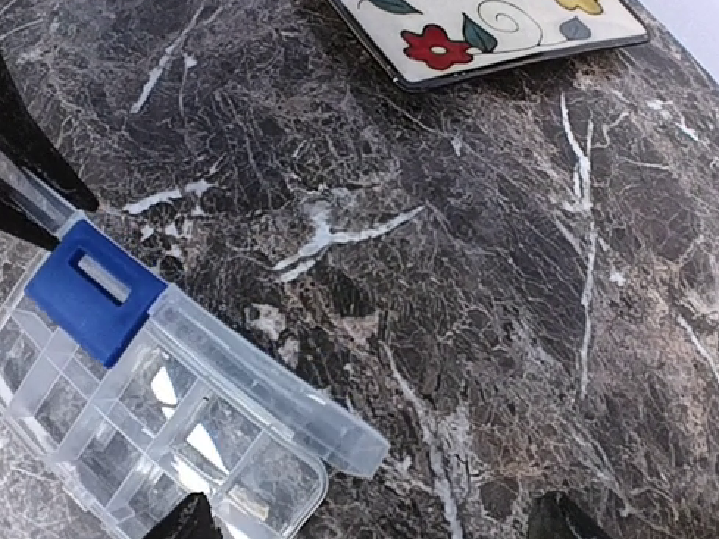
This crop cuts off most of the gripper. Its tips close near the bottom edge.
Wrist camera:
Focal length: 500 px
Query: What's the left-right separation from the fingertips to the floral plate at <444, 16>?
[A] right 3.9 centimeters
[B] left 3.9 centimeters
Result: A
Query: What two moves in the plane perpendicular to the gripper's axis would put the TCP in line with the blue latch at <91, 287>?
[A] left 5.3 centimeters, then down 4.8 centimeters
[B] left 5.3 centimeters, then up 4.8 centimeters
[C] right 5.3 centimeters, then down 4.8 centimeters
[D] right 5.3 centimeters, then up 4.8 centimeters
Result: B
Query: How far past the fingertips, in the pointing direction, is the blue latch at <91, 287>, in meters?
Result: 0.012 meters.
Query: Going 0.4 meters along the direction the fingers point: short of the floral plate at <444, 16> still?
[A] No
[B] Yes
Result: A
